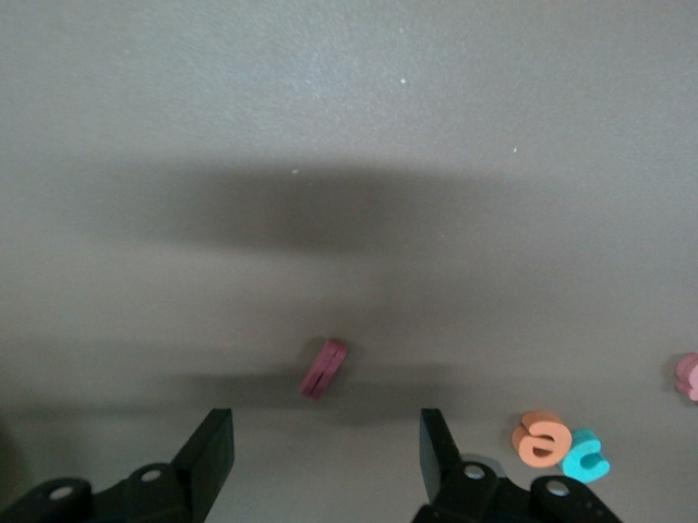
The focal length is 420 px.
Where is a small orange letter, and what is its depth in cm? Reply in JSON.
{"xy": [541, 440], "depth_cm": 19.3}
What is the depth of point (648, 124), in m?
0.161
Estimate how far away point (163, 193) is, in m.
0.155
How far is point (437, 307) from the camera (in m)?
0.176
